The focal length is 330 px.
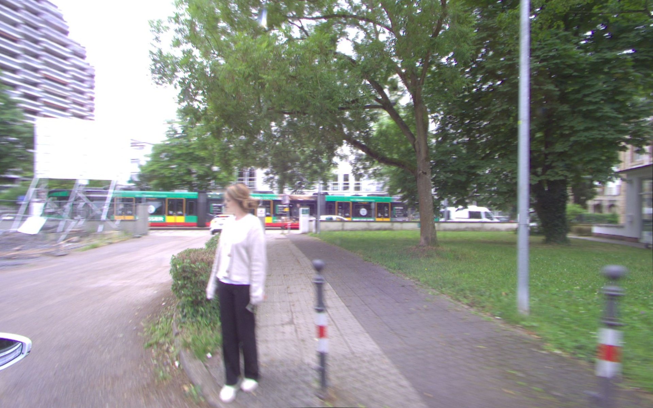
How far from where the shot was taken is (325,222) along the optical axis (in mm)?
23995

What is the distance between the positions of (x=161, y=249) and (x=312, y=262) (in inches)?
338

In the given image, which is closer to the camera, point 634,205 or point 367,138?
point 367,138

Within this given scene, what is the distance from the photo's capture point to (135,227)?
70.6 ft

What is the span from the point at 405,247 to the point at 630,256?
22.1 feet

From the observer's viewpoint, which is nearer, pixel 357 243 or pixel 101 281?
pixel 101 281

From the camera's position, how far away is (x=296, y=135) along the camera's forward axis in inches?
378

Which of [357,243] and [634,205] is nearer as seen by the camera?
[357,243]

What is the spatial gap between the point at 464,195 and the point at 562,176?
3821 mm

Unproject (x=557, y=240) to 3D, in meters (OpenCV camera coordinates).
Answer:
(9.78, 1.25, 14.16)

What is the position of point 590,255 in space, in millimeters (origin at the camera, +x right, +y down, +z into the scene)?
(8120, 1337, 10279)

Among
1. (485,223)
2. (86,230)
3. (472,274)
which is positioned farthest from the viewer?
(485,223)

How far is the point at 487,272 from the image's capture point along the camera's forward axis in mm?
7196

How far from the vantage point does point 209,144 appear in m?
10.5

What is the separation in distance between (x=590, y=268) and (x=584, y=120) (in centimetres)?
655

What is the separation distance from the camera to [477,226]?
26459 mm

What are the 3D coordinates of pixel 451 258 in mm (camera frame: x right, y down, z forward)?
(3566, 1332, 9563)

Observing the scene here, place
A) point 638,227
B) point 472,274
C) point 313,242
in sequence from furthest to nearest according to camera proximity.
point 638,227
point 313,242
point 472,274

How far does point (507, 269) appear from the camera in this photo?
7.69 meters

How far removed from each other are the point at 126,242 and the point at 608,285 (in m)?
18.6

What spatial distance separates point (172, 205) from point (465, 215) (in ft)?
86.3

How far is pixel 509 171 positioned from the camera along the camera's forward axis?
13112mm

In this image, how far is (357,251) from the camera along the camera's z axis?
11.0 metres
